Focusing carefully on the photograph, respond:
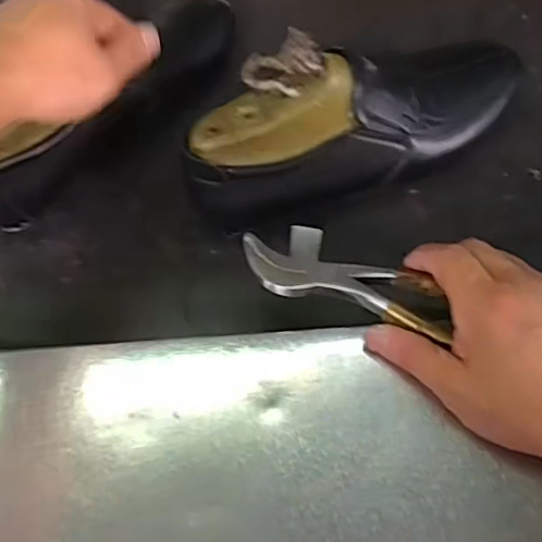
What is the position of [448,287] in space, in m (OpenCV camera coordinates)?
(0.096, 0.008, 0.333)

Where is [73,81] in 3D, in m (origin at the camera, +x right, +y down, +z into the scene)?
(-0.108, -0.105, 0.328)

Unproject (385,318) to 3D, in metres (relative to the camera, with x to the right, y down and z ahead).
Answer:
(0.067, 0.027, 0.361)

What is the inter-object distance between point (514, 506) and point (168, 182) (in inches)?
12.00

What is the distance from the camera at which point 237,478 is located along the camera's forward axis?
0.34m

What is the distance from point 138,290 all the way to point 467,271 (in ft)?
0.73

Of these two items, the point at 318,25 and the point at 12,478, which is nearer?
the point at 12,478

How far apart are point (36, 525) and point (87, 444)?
1.85 inches

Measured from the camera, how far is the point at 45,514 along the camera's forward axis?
1.103ft

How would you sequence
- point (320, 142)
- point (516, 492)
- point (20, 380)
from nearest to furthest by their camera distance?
1. point (516, 492)
2. point (20, 380)
3. point (320, 142)

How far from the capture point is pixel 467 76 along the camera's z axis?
1.464 feet

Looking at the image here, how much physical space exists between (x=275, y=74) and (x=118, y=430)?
24.1 cm

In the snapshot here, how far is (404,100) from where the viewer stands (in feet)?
1.39

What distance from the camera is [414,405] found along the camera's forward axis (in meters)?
0.35

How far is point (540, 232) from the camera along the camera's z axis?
0.45 metres

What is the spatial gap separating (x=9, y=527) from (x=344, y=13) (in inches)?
19.82

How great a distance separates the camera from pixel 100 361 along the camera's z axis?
14.51 inches

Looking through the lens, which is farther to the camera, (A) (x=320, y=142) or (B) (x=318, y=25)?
(B) (x=318, y=25)

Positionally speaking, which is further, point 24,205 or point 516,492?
point 24,205

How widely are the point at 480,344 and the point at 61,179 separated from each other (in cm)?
33.3

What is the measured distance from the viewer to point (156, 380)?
14.29 inches

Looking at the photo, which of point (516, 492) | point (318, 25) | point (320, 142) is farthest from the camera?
point (318, 25)

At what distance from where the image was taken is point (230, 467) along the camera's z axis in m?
0.34
